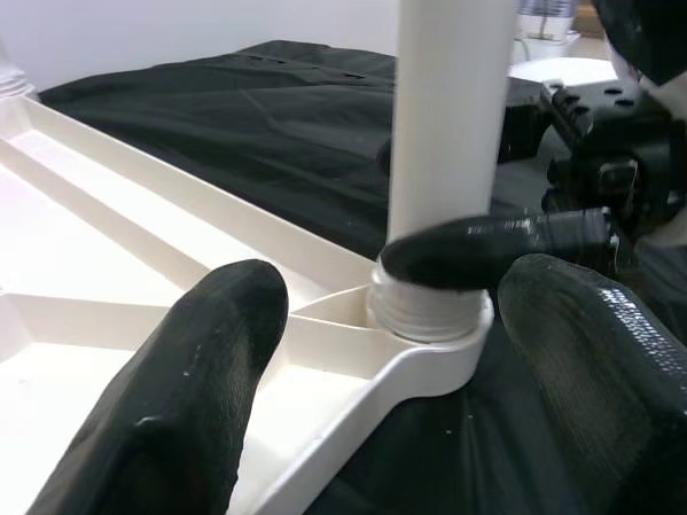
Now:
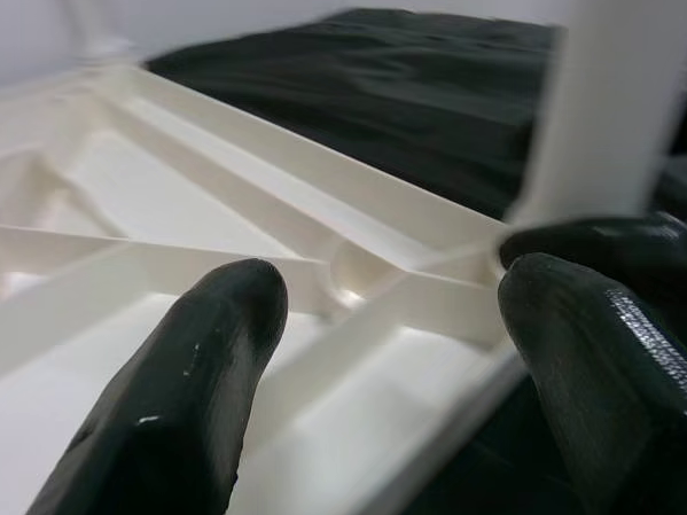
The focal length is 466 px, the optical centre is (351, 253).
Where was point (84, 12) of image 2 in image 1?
out of view
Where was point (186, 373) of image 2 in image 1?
on the gripper
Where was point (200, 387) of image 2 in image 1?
on the gripper
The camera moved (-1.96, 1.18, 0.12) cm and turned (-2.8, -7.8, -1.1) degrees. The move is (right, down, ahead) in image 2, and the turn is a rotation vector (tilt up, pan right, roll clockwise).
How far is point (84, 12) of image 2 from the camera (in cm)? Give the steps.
In image 1: out of view, so can't triangulate
Depth by eye ≈ 41.3 cm
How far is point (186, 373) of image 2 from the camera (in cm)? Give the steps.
In image 1: it moves with the camera, so can't triangulate
Depth by eye ≈ 6.0 cm
